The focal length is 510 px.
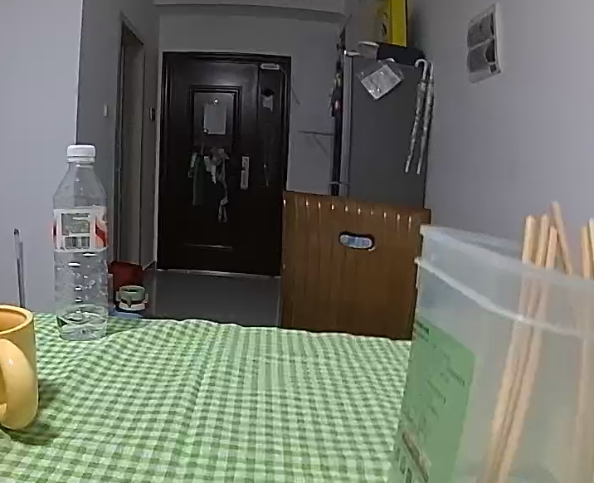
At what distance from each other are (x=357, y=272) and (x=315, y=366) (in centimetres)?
79.7

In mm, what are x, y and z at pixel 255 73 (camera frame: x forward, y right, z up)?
(4740, -324, 1627)

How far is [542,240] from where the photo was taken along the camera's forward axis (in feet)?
1.052

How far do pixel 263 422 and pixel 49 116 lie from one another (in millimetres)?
2552

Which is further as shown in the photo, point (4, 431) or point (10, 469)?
point (4, 431)

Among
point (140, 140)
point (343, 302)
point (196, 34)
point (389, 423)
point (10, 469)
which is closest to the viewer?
point (10, 469)

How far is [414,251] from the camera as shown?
4.415 feet

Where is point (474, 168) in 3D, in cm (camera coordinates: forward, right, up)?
(248.2, 90.5, 40.0)

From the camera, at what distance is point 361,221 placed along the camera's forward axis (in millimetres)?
1358

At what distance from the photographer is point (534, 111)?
187.7 centimetres

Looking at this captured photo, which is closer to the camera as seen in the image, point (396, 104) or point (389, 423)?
point (389, 423)

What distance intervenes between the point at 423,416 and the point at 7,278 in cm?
281.6

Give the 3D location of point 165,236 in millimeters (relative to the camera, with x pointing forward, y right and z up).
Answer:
(4822, -1254, 58)

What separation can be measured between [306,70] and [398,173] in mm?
2066

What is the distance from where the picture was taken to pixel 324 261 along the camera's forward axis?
133.3 centimetres

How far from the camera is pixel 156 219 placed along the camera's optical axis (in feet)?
15.597

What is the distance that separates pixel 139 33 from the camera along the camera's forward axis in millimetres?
3797

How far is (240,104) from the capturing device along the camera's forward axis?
15.619 feet

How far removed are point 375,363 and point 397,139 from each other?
2.739 m

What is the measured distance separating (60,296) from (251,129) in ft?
14.451

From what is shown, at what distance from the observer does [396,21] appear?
10.540 ft

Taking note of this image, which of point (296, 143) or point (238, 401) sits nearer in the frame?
point (238, 401)

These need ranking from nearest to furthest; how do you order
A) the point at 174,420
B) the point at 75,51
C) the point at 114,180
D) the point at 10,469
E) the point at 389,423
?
the point at 10,469 < the point at 174,420 < the point at 389,423 < the point at 75,51 < the point at 114,180
